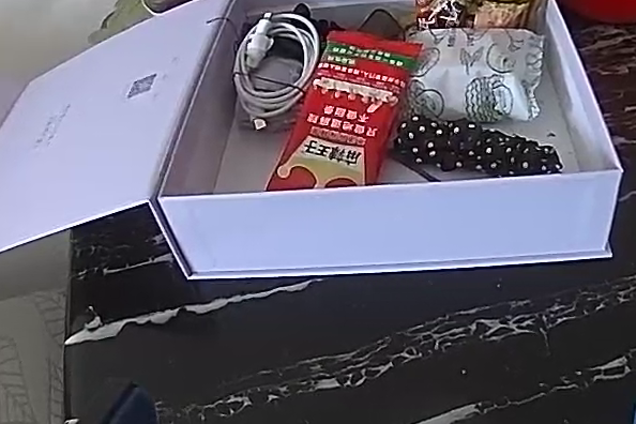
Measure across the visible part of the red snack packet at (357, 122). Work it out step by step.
Real size ≈ 6.0 cm
Edges: (299, 101), (394, 136)
Apparent size = sqrt((394 - 299)^2 + (136 - 101)^2) = 101 px
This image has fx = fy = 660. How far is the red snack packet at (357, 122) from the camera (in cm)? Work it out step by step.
Distance from the camera = focal length * real size / apparent size = 660 * 6.0 / 101 = 39.2 cm
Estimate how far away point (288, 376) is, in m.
0.299
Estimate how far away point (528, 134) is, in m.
0.401
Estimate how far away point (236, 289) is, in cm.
33.8
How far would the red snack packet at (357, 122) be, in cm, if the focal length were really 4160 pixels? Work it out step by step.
Distance from the camera = focal length * real size / apparent size = 4160 * 6.0 / 101 = 247.1 cm
